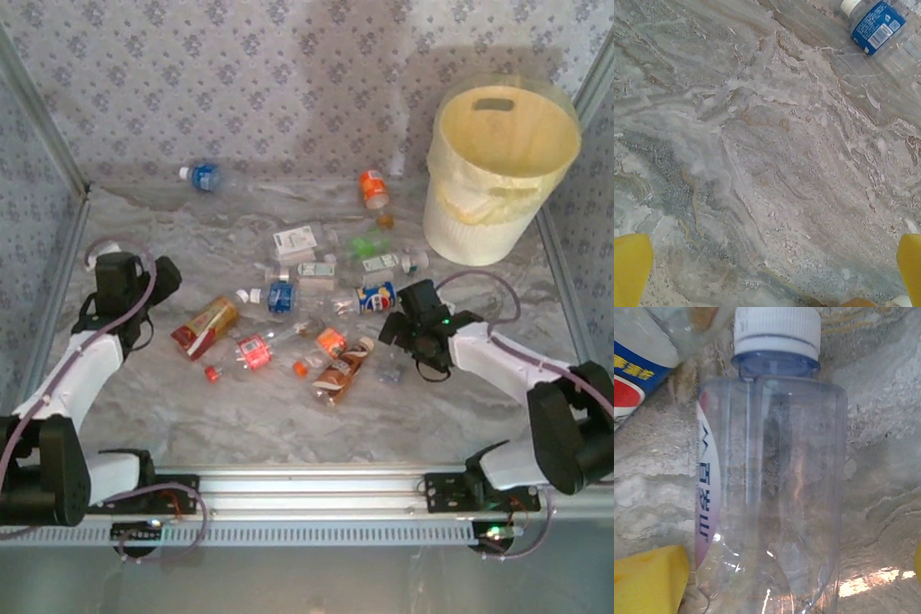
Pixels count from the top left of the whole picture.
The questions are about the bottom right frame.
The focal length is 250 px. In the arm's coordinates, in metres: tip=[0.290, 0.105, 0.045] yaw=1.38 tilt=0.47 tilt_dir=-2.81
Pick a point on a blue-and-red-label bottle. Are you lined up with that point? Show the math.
Blue-and-red-label bottle: at (625, 364)
Going straight down, the gripper lands at: (816, 529)
Gap right in the picture ≈ -0.064 m
Gap up in the picture ≈ 0.073 m
Picture right, in the arm's axes = (cos(yaw), sin(yaw)) = (cos(1.38), sin(1.38)) = (0.190, 0.982)
Picture up, in the arm's axes = (-sin(yaw), cos(yaw)) = (-0.982, 0.190)
Move = gap right × picture right + gap up × picture up = -0.064 × (0.190, 0.982) + 0.073 × (-0.982, 0.190) = (-0.084, -0.049) m
Target = tip + move = (0.290, 0.105) + (-0.084, -0.049) = (0.206, 0.056) m
Length of the move = √((-0.084)² + (-0.049)²) = 0.097 m
Lined up (within 0.02 m)? 0.097 ≥ 0.02, so no
